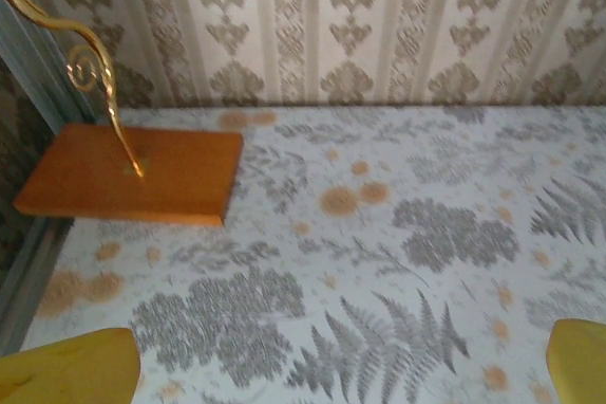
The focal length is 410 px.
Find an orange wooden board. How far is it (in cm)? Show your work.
Pixel: (82, 177)
Endpoints: (36, 168), (233, 179)
Apparent size = sqrt((233 - 36)^2 + (179 - 168)^2) = 197 px
Real size: about 21.1 cm
Distance from the camera = focal length * real size / apparent size = 410 * 21.1 / 197 = 43.9 cm
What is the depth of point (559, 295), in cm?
38.6
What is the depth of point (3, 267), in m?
0.42
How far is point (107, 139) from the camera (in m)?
0.47
